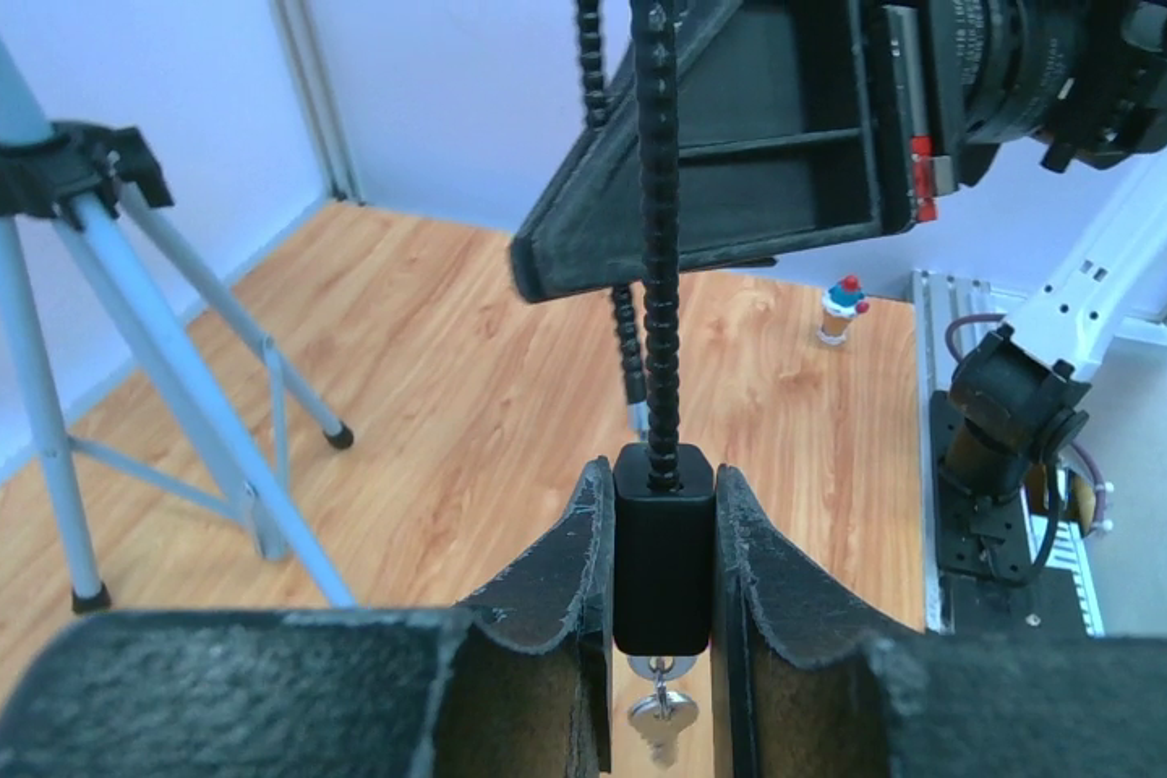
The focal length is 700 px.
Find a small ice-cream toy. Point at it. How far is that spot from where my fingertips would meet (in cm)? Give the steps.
Where the fingertips would meet: at (672, 478), depth ~ 14.9 cm
Small ice-cream toy: at (845, 299), depth ~ 67.9 cm
Forward = object depth - fingertip depth = 67.9 - 14.9 = 53.0 cm
Right of the fingertips ~ 16.3 cm
Down from the fingertips ~ -11.1 cm
Distance = sqrt(forward**2 + right**2 + down**2) = sqrt(53.0**2 + 16.3**2 + (-11.1)**2) = 56.5 cm
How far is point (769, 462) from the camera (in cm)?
60.1
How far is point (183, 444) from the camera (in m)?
0.575
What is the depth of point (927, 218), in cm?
16.8
